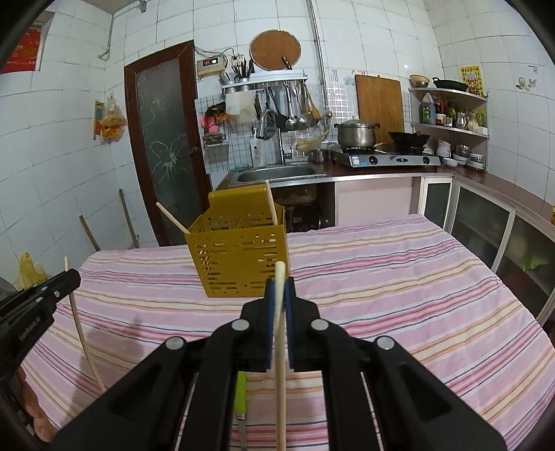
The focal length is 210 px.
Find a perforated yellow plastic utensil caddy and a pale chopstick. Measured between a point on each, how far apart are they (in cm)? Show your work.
Perforated yellow plastic utensil caddy: pixel (236, 245), depth ≈ 30.5 cm
Pale chopstick: pixel (180, 226), depth ≈ 29.2 cm
Difference across the image ≈ 8.8 cm
Depth difference = 30.5 − 29.2 = 1.3 cm
Total distance = √(difference across the image² + depth difference²) = √(8.8² + 1.3²) = 8.9 cm
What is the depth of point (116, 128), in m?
1.24
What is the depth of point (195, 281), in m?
0.39
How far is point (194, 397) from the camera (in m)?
0.04
